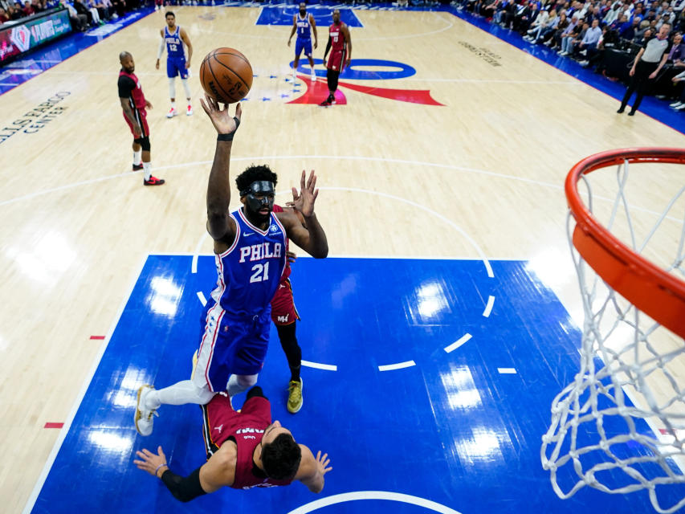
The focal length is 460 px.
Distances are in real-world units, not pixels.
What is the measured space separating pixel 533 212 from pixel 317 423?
14.7 ft

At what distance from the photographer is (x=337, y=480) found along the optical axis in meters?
3.22

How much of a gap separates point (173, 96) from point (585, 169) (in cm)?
837

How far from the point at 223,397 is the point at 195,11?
20532 mm

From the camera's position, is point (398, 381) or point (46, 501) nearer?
point (46, 501)

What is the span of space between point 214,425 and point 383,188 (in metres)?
4.69

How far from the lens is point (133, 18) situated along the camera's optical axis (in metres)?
17.7

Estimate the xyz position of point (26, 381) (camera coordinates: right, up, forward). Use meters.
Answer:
(-2.61, -1.03, 3.77)

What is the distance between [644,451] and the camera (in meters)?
3.44

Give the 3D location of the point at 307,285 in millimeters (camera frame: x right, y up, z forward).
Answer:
(-378, -305, 4893)

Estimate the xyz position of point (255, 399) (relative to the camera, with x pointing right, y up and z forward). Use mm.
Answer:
(-557, -916, 2937)

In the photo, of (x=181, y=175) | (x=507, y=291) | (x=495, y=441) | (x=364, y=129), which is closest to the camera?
(x=495, y=441)

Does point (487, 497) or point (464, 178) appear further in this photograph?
point (464, 178)

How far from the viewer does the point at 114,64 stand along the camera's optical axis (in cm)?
1181

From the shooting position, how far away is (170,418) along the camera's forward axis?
11.7 feet

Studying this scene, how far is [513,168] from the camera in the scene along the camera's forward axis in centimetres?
765

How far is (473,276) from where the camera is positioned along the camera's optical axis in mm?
5131

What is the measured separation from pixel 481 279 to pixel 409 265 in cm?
81

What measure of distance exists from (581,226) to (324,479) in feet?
7.83

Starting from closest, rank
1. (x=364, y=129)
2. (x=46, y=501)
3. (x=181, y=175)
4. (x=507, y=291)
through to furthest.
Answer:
(x=46, y=501)
(x=507, y=291)
(x=181, y=175)
(x=364, y=129)

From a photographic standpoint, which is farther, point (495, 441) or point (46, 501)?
point (495, 441)

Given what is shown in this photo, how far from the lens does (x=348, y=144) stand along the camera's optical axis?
811cm

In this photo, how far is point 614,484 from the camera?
128 inches
